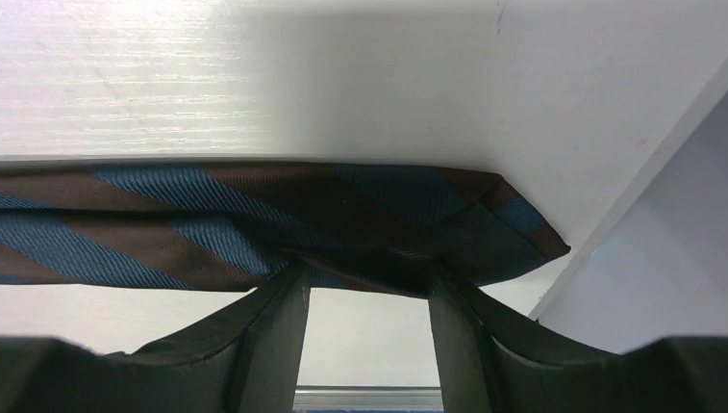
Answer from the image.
between the spot at pixel [721, 49] and the spot at pixel [286, 246] which is further from camera
A. the spot at pixel [721, 49]
B. the spot at pixel [286, 246]
Answer: B. the spot at pixel [286, 246]
How far back from the lens is the spot at pixel [539, 312]?
A. 93 mm
B. 344 mm
C. 179 mm
Answer: C. 179 mm
Seen from the camera, which is farther off, the spot at pixel [665, 37] or the spot at pixel [232, 166]?
A. the spot at pixel [665, 37]
B. the spot at pixel [232, 166]
Answer: B. the spot at pixel [232, 166]
does the camera sit more than 100 mm from the spot at pixel [476, 55]
A. Yes
B. No
Answer: B. No
Estimate how far from the lens the spot at pixel [719, 160] is.
A. 70 mm
B. 103 mm
Answer: B. 103 mm
Tell me the distance between the spot at pixel [539, 312] and the spot at pixel [476, 55].
A. 74 mm
B. 135 mm
C. 41 mm
D. 22 mm
Answer: B. 135 mm
Let me check the distance from the spot at pixel [286, 246] to the spot at pixel [232, 166].
A. 16 mm
B. 34 mm
Answer: B. 34 mm
